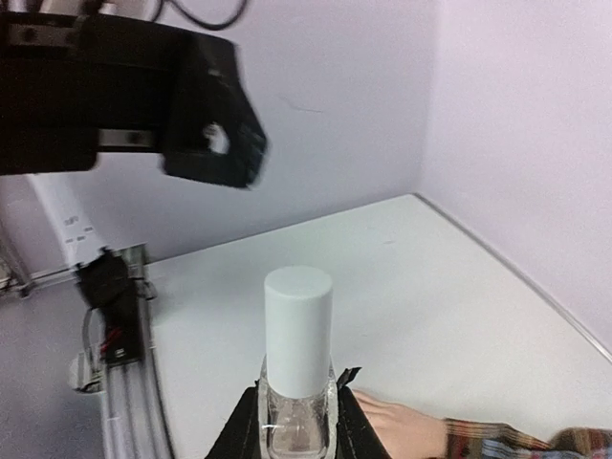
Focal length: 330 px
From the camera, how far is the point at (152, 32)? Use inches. About 4.4 inches.
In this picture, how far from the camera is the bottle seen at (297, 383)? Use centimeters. About 7.0 centimeters.
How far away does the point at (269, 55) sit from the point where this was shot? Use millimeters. About 588 millimeters.
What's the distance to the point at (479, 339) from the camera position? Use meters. About 0.486 meters.
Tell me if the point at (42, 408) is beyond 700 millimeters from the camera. No.
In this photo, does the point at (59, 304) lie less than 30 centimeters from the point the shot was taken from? No.
